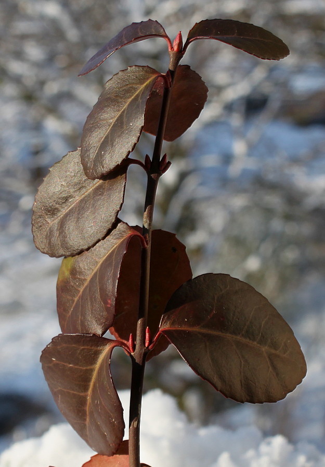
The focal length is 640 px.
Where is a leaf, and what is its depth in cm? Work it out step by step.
Pixel: (234, 339)
Edge pixels: (176, 291), (293, 388)
Size in pixels = √((293 - 176)² + (388 - 291)²) = 152 px
Real size ≈ 4.4 cm
Distance from the camera = focal length · real size / size in pixels = 640 · 4.4 / 152 = 18.5 cm
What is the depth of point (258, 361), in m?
0.183
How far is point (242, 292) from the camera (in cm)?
19.0
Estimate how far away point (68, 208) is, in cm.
18.9
